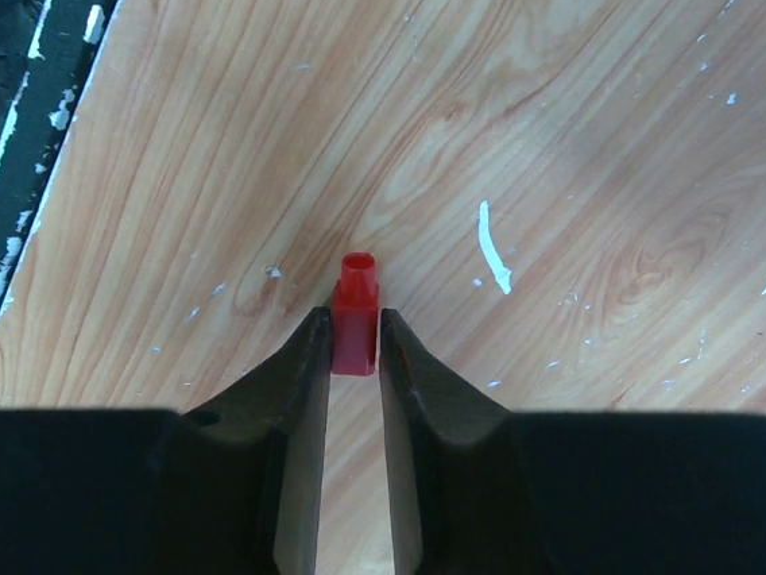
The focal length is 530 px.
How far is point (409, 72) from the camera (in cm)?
11.9
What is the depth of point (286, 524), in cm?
6.2
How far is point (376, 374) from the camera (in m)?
0.168
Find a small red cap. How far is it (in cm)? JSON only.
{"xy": [355, 297], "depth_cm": 13.9}
